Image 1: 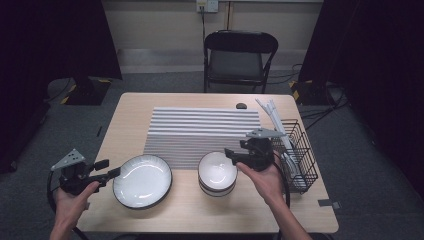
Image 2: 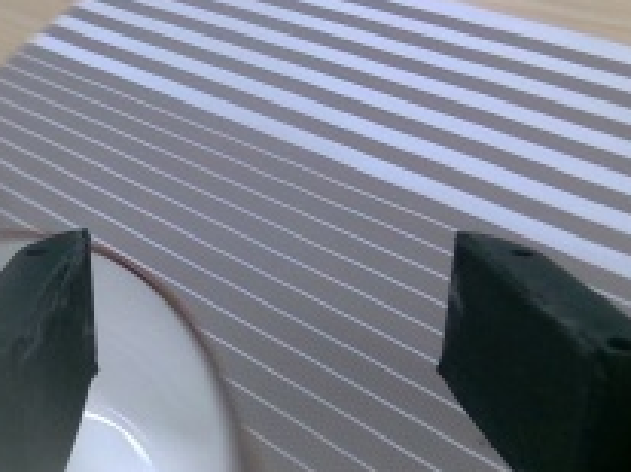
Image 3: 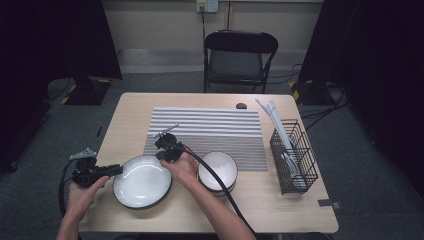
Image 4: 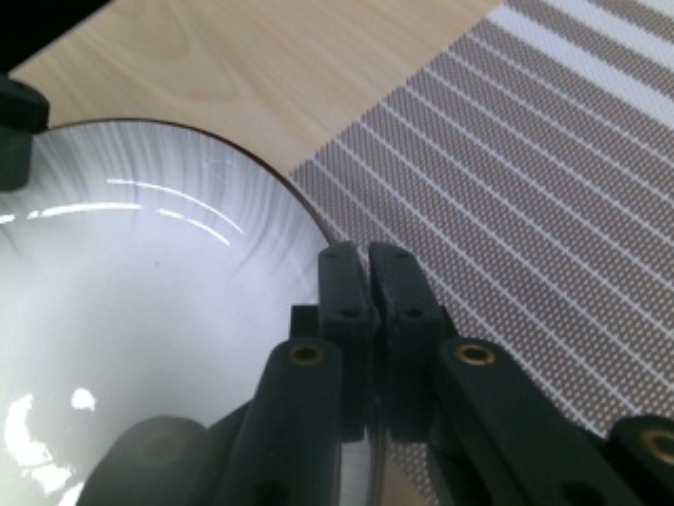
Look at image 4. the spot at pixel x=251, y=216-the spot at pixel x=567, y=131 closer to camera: spot at pixel x=251, y=216
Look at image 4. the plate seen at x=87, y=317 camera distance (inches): 6
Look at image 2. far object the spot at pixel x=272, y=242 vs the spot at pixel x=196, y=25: spot at pixel x=196, y=25
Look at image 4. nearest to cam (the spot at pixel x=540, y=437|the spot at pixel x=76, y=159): spot at pixel x=540, y=437
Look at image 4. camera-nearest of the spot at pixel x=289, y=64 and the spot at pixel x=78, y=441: spot at pixel x=78, y=441
